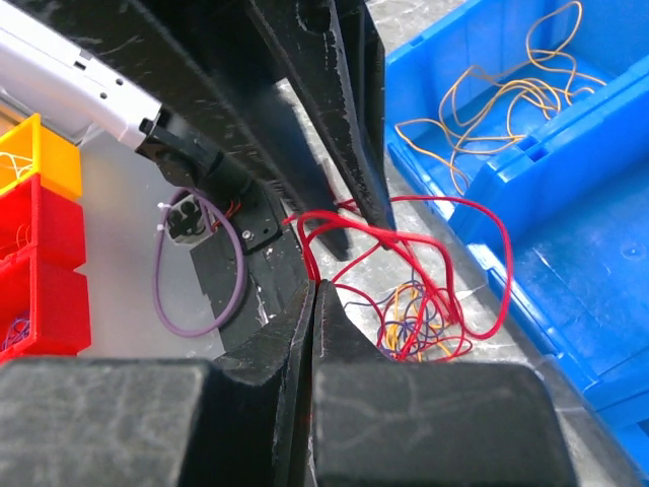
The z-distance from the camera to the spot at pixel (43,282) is 448 millimetres.
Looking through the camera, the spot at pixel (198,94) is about 106 millimetres away.
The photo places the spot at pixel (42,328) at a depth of 419 millimetres.
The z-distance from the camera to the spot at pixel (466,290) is 360 millimetres.
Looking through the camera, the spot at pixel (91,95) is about 330 millimetres away.
